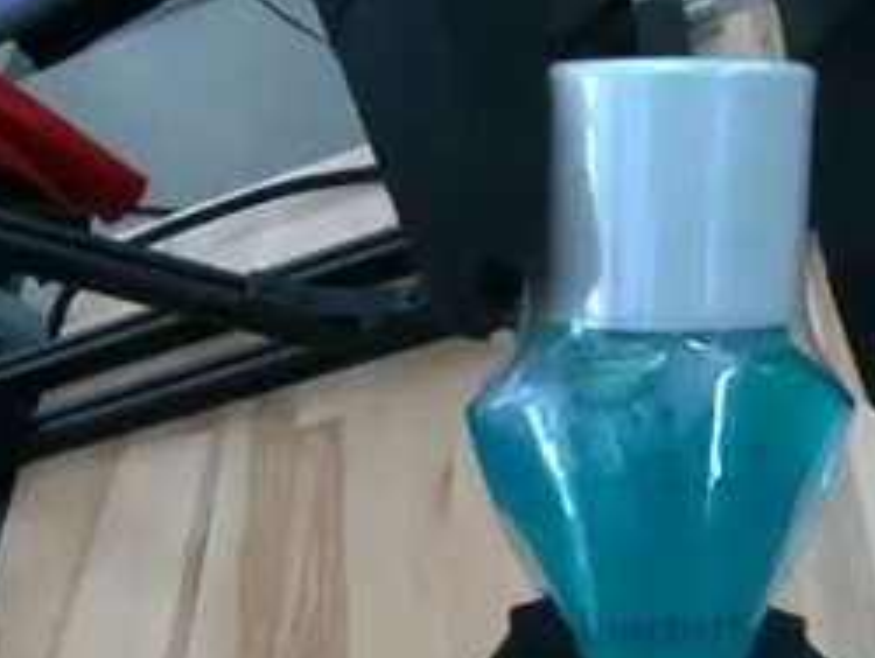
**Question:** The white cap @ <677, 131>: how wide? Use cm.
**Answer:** 2.0 cm

